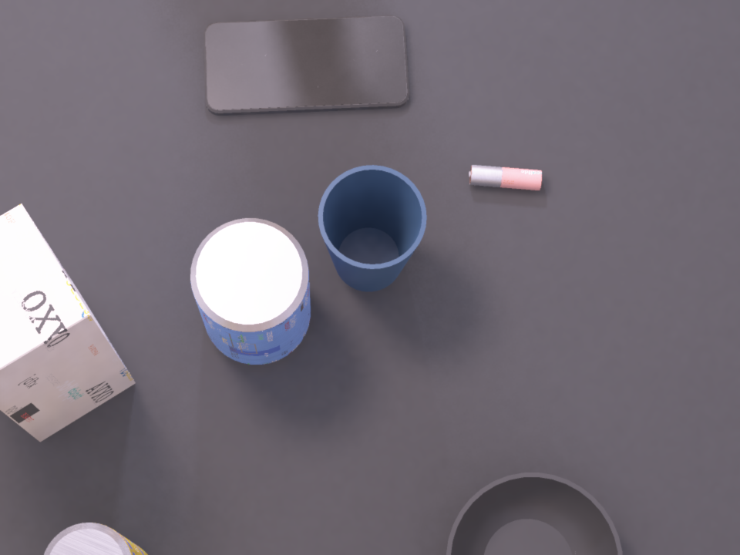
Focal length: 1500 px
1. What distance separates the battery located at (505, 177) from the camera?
~41.5in
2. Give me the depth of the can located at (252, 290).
~36.6in
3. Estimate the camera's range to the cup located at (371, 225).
~41.3in
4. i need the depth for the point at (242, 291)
~36.6in
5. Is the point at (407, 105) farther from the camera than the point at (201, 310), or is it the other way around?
the point at (407, 105)
